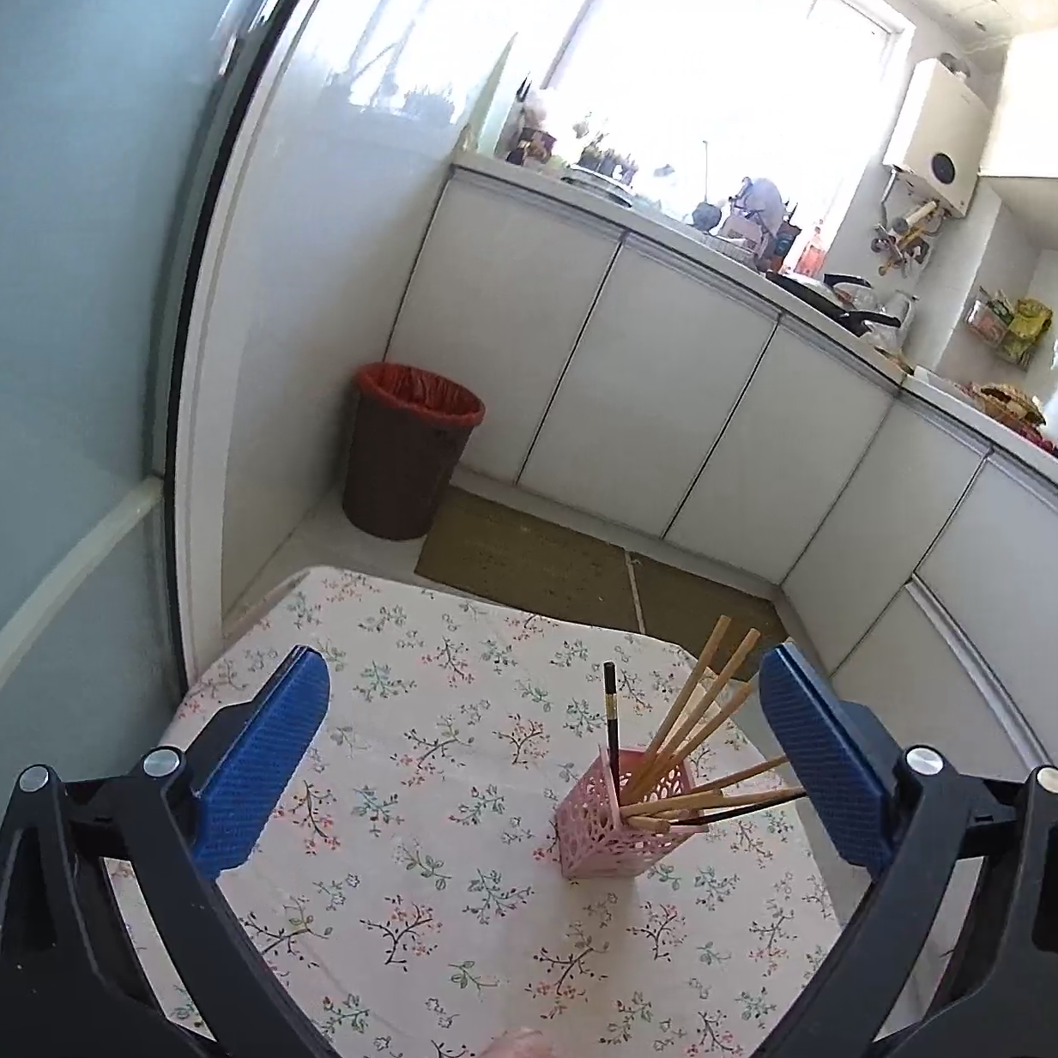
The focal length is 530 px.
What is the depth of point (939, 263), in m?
1.352
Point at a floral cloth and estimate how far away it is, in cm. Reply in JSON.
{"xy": [402, 891], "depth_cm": 29.3}
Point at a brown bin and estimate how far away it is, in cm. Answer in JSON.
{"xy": [417, 418], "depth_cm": 92.0}
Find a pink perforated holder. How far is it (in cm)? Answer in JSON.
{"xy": [598, 844], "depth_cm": 32.4}
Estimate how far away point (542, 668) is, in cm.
54.6
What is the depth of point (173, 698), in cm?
36.3
